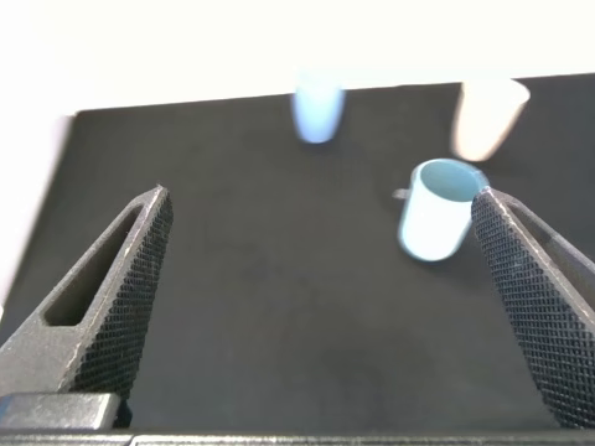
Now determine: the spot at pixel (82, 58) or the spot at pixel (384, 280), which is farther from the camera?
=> spot at pixel (82, 58)
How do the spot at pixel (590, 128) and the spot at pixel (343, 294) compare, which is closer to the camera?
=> spot at pixel (343, 294)
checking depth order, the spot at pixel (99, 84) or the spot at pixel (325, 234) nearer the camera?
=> spot at pixel (325, 234)
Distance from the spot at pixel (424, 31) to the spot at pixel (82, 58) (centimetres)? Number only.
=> 56.9
